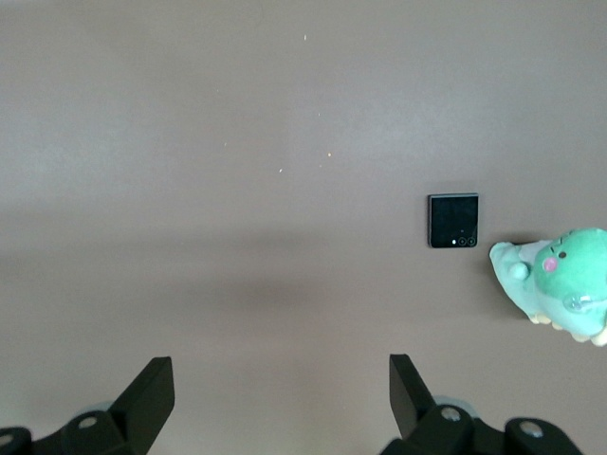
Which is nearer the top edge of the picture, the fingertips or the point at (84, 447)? the fingertips
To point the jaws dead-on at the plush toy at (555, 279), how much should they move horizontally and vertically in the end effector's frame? 30.0 cm to the right / 2.7 cm down
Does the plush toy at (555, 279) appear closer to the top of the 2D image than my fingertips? yes
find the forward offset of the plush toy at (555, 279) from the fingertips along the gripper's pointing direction 25.0 cm
